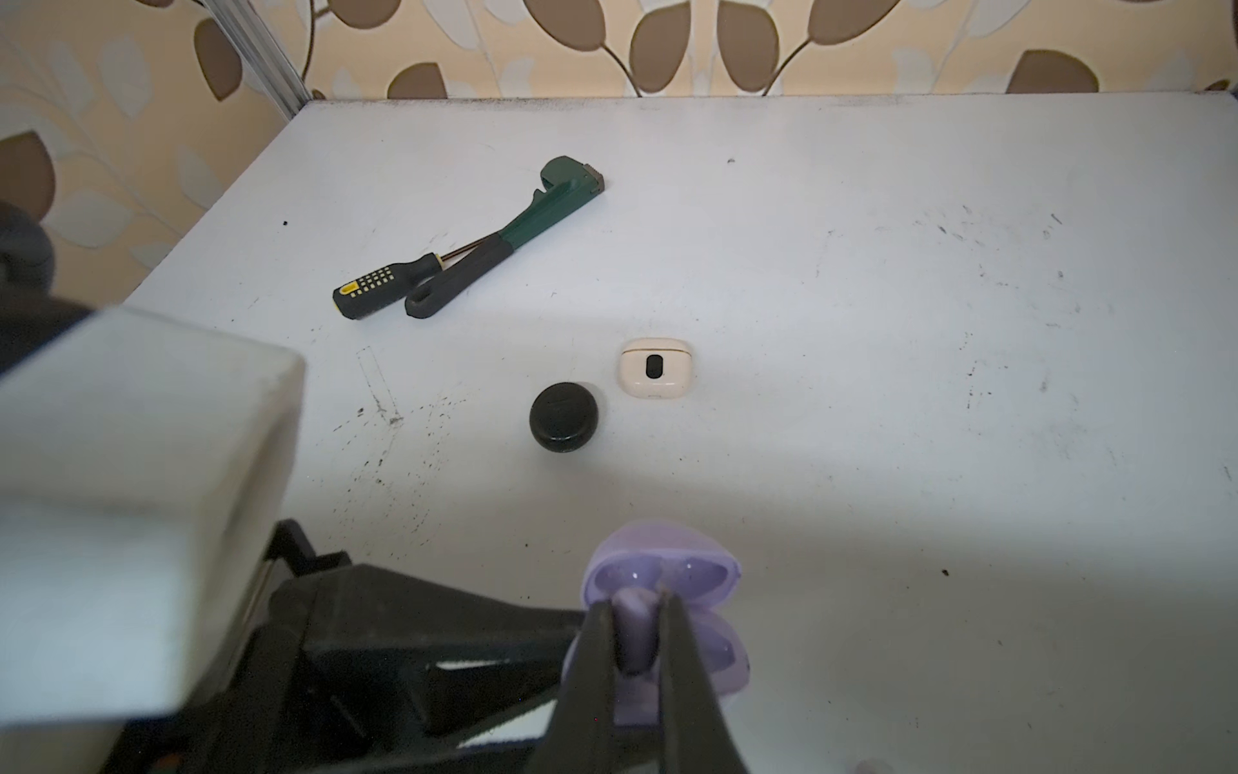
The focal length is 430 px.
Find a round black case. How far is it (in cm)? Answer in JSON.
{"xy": [565, 416], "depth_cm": 30.3}
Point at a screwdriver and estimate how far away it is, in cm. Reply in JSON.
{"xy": [382, 287], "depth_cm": 37.9}
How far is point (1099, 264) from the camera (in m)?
0.356
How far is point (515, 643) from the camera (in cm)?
10.6
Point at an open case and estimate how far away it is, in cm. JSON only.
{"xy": [716, 654], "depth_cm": 11.3}
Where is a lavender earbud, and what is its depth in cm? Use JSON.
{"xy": [632, 636], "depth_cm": 8.8}
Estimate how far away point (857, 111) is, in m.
0.495
